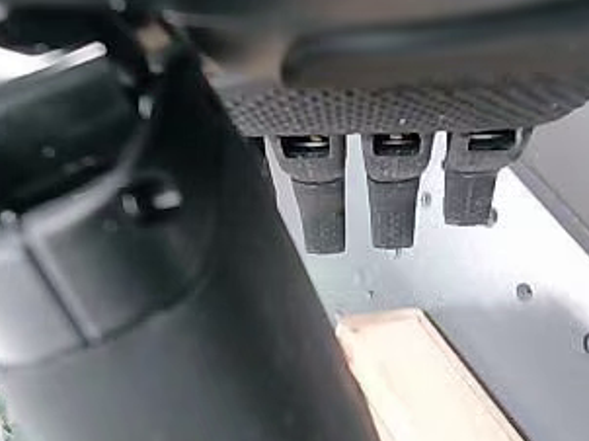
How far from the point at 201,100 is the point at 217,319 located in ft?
0.072

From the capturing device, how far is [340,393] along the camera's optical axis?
7.3 cm

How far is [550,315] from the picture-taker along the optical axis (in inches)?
10.72

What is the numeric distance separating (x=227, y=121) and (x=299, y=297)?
0.021 m

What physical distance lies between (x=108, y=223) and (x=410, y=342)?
1.015 feet

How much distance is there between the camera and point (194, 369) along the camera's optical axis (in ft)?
0.196

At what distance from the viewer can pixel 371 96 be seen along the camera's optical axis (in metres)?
0.076

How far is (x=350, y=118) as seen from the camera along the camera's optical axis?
3.33 inches

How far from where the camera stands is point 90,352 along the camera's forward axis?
0.057 metres

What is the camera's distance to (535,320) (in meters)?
0.279

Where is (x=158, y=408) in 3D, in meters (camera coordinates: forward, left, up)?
(0.060, 0.015, -0.020)

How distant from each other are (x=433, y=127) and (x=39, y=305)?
0.207 feet

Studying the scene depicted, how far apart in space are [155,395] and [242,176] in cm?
2.5

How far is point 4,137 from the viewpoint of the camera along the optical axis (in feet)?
0.187

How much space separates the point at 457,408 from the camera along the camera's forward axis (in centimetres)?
30.6

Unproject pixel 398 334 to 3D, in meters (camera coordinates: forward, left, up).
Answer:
(0.347, -0.063, -0.070)

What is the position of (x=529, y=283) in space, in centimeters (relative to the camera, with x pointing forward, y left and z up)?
(28.3, -11.6, -3.2)
